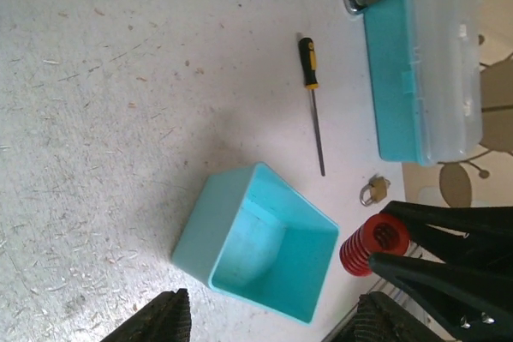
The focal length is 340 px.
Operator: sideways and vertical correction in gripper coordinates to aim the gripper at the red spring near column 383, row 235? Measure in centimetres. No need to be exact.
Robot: right: 6 centimetres and down: 3 centimetres
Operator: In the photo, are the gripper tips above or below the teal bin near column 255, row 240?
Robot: below
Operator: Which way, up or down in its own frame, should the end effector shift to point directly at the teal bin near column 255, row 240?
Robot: down
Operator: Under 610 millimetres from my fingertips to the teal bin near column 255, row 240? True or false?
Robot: true
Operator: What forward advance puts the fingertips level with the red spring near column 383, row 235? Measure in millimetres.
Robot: 86 millimetres
